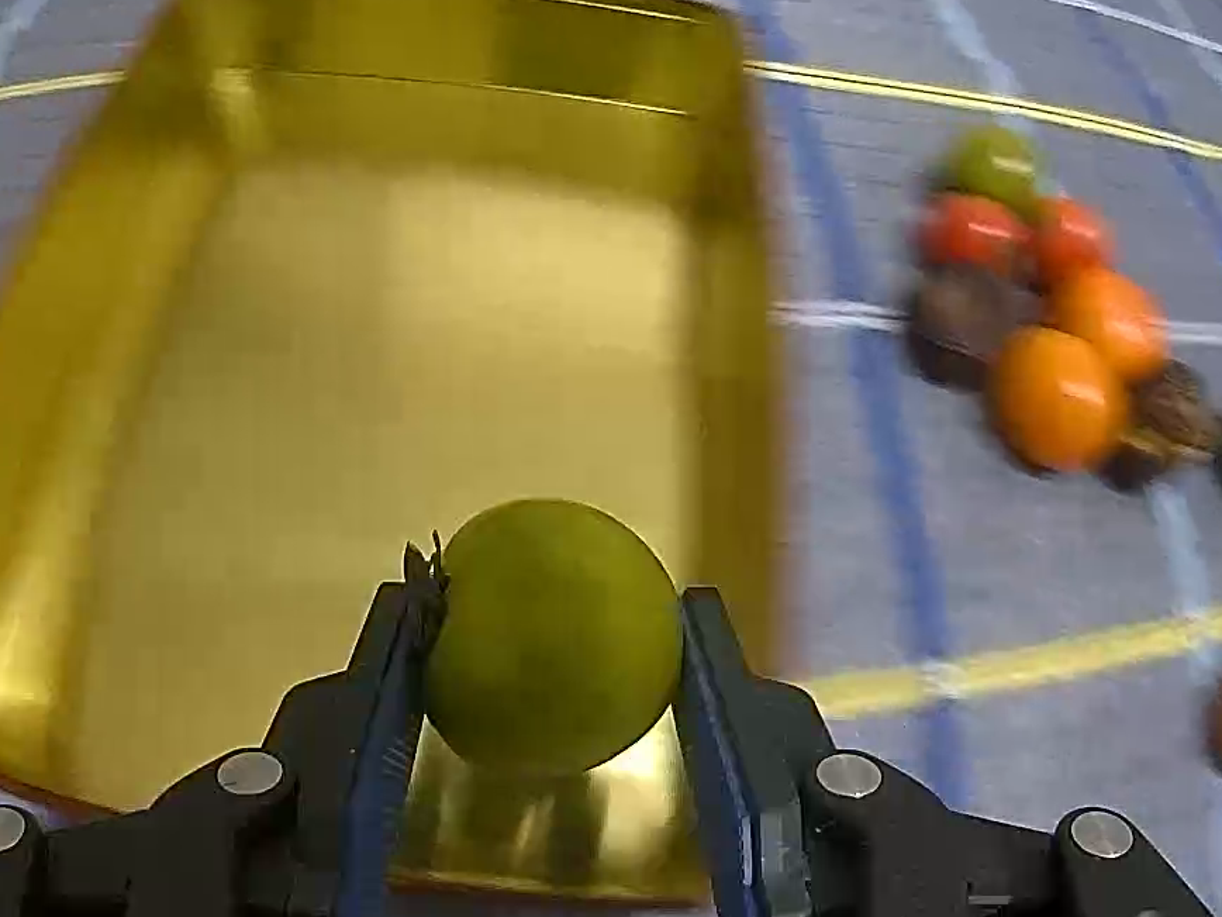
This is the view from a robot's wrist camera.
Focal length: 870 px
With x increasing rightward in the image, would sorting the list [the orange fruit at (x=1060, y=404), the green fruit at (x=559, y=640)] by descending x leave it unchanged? yes
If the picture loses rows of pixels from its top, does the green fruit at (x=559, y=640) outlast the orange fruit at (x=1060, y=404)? yes
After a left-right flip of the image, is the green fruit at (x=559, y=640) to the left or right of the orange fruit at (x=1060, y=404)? right
